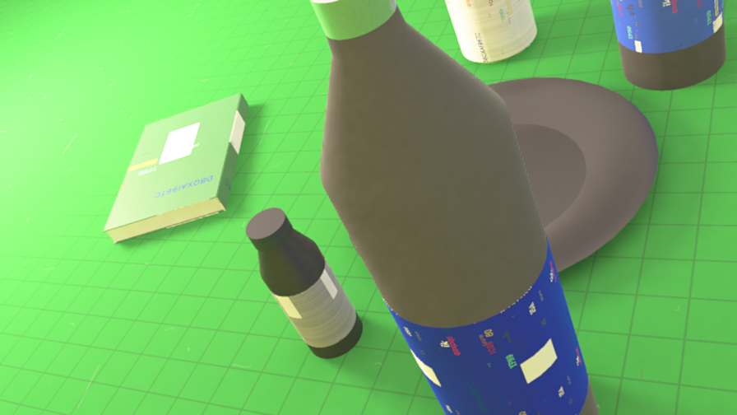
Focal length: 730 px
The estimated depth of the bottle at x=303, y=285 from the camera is 51.2 centimetres.
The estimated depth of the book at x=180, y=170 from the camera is 81.6 centimetres.
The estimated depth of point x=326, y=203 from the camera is 70.8 centimetres.
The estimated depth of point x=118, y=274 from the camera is 74.9 centimetres.
